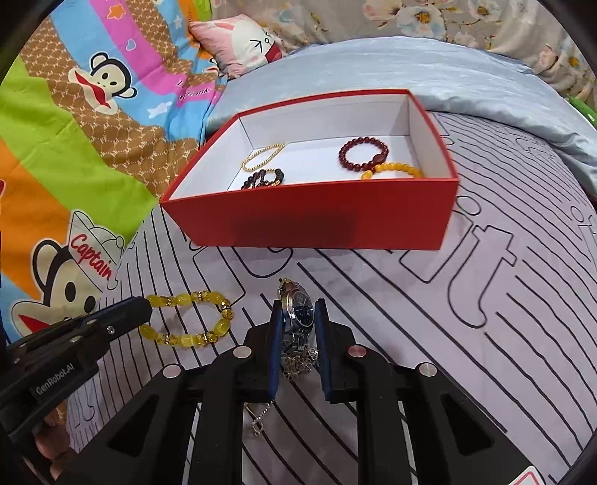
Q: Report the depth value at the grey striped sheet at pixel (485, 336). Give it in centimeters. Tell me briefly.
A: I'd estimate 10.6 cm.
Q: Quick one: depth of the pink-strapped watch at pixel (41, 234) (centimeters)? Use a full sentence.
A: This image doesn't seem to have a pink-strapped watch in it.
Q: The light blue quilt at pixel (410, 66) from point (115, 256), distance (centimeters)? Tell me briefly.
A: 69.3 cm or so.
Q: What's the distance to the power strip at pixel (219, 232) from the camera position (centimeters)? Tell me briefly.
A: I don't see any power strip in this image.
